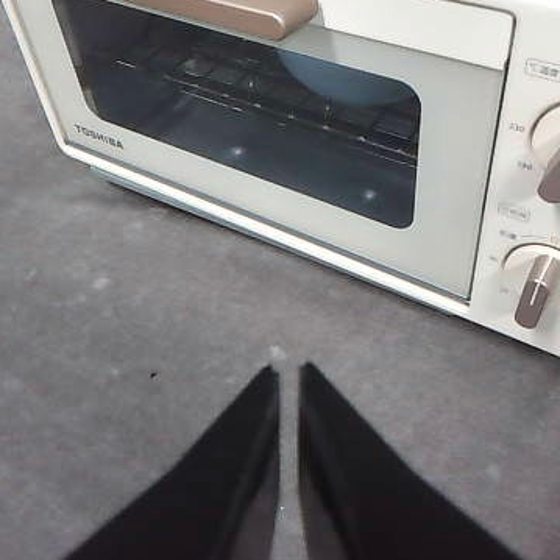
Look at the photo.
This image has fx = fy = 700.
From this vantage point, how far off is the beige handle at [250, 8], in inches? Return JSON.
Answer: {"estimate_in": 10.9}
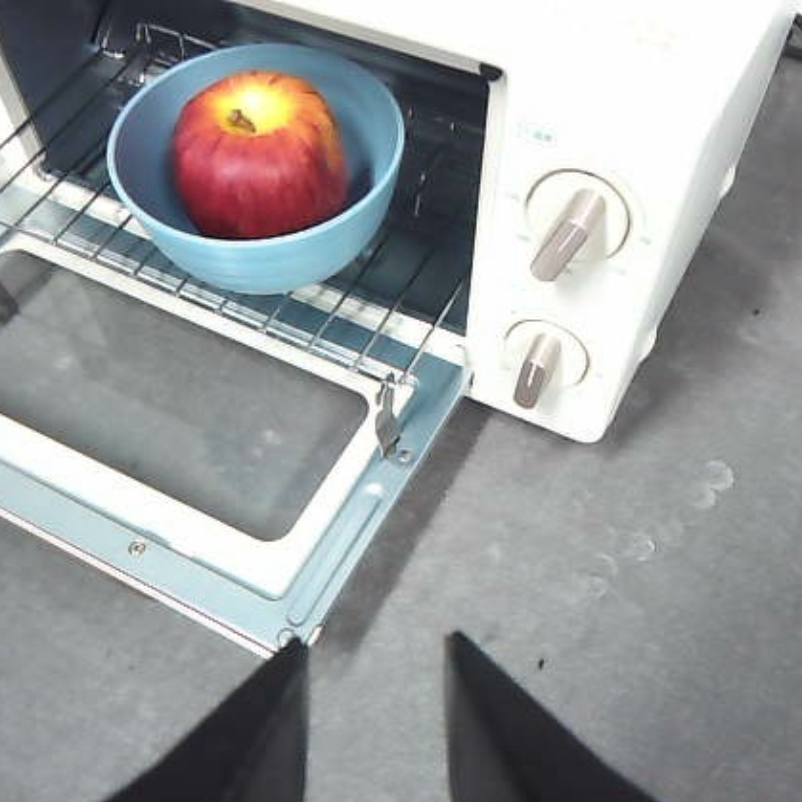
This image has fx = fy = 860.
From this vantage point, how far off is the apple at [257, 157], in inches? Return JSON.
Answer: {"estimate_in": 13.3}
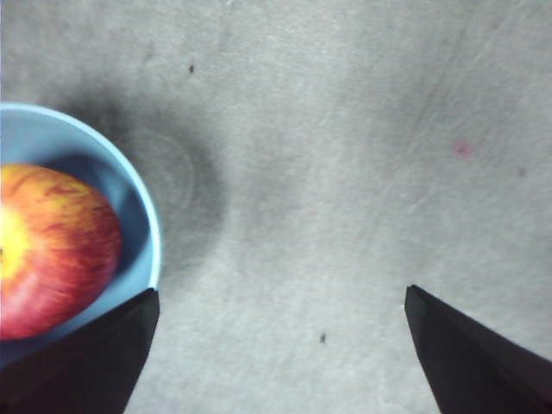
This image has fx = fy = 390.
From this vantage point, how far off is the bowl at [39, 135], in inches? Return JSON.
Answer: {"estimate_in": 6.8}
